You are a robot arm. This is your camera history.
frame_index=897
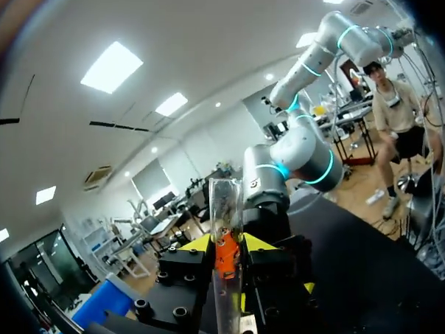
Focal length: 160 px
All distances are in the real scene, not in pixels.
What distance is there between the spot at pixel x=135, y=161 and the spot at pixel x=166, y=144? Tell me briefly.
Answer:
Around 112cm, point to point.
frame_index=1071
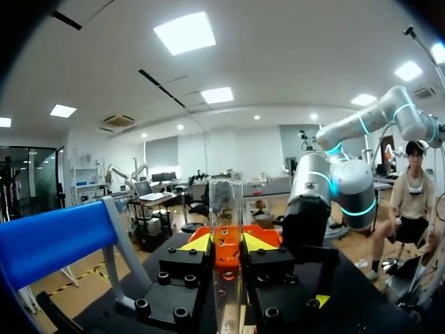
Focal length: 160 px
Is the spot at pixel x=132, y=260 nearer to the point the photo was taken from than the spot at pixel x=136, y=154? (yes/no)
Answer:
yes
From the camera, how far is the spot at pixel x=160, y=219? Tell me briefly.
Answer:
Maybe 244cm.
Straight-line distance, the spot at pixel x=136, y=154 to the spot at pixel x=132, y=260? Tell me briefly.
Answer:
That's roughly 635cm.
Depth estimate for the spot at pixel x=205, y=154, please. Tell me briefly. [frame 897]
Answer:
The depth is 503cm.
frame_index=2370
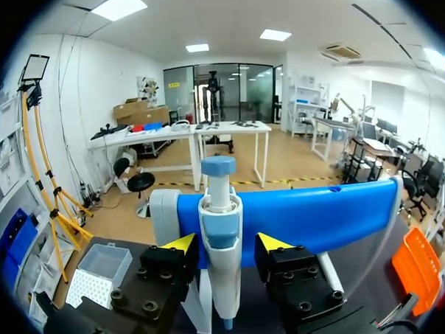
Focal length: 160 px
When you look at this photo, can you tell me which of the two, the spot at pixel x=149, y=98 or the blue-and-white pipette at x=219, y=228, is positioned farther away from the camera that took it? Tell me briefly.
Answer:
Farther: the spot at pixel x=149, y=98
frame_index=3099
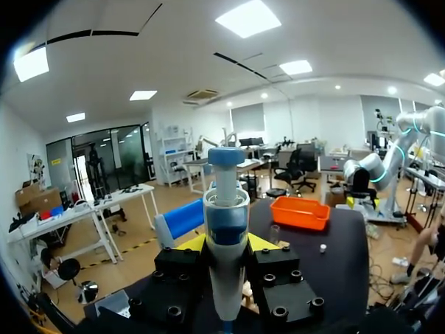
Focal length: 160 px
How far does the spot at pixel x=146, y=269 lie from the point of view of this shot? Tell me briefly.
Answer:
Around 128cm.
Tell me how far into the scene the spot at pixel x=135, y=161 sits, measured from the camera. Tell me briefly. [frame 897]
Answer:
Depth: 421cm.
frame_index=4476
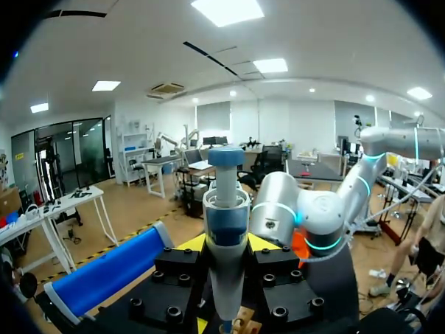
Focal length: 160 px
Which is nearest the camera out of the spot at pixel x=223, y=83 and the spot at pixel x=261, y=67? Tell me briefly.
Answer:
It looks like the spot at pixel x=261, y=67 is nearer.
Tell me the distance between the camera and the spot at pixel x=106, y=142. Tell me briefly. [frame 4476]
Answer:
That's 460cm.
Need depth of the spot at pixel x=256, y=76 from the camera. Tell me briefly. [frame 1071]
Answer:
The spot at pixel x=256, y=76 sits about 235cm away.
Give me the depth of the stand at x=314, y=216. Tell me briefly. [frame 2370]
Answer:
Close to 11cm.
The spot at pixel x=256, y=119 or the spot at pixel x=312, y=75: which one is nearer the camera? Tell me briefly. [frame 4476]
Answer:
the spot at pixel x=312, y=75
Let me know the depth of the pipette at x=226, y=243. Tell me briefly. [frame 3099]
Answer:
I'd say 8cm.
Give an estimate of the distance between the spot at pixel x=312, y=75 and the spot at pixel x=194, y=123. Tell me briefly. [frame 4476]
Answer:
I'd say 507cm.
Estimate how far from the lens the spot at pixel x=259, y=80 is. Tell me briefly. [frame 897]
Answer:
403cm, roughly.
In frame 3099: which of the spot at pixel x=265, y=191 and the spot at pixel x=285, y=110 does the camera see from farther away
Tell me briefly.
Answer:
The farther one is the spot at pixel x=285, y=110.
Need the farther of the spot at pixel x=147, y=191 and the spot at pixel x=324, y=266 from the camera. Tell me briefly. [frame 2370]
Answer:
The spot at pixel x=147, y=191, I'd say.
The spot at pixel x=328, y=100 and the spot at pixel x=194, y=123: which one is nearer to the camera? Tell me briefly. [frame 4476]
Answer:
The spot at pixel x=328, y=100 is closest.
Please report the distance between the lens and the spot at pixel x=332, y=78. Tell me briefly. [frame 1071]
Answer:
Close to 206cm.
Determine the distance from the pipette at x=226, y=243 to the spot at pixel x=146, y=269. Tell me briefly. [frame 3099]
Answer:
approx 180cm
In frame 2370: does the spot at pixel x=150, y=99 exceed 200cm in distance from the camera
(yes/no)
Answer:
yes
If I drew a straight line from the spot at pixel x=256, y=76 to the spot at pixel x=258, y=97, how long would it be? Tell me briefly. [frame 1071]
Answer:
It's about 90cm.
